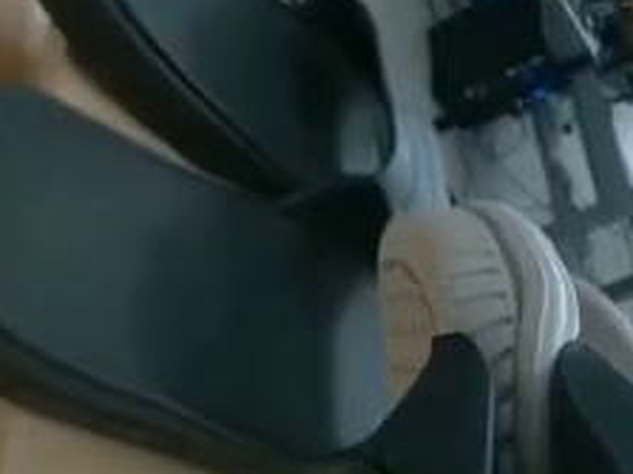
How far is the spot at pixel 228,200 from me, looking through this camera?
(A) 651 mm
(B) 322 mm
(B) 322 mm
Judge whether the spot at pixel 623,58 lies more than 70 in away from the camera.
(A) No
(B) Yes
(B) Yes
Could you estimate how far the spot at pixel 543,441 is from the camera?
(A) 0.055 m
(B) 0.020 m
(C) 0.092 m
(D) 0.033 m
(C) 0.092 m
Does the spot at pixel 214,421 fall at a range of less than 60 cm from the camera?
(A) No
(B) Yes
(B) Yes
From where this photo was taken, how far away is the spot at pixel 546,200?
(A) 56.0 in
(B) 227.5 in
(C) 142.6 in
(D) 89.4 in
(C) 142.6 in
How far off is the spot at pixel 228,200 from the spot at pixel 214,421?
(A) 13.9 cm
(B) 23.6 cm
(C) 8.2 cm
(C) 8.2 cm
